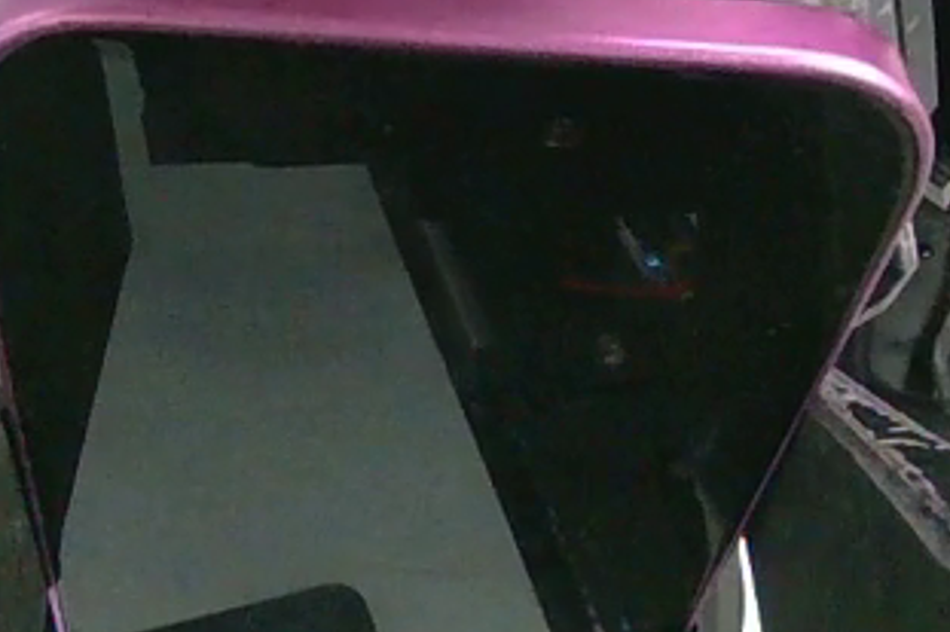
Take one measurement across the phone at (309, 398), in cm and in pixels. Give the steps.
Real span ≈ 6.8 cm
Opposite edges: (4, 375), (783, 436)
Span in the image = √((783 - 4)² + (436 - 375)²) = 781 px
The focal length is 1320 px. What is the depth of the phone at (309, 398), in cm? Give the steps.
Distance = focal length × real span / span in the image = 1320 × 6.8 / 781 = 11.5 cm
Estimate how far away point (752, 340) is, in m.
0.110
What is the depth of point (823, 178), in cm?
9.9
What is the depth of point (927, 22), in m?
0.121
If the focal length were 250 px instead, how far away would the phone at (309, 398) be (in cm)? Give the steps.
Distance = focal length × real span / span in the image = 250 × 6.8 / 781 = 2.2 cm
